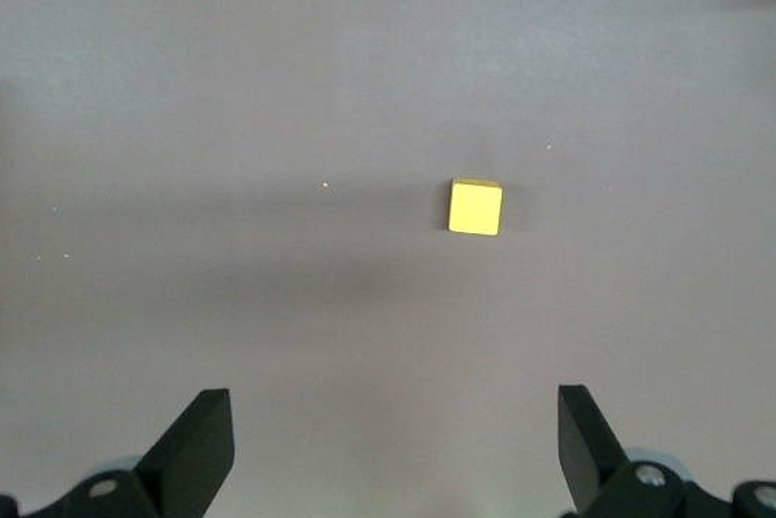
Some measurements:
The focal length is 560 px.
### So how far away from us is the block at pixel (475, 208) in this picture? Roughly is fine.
Close to 56 centimetres.

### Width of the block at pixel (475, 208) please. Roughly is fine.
Probably around 6 centimetres.

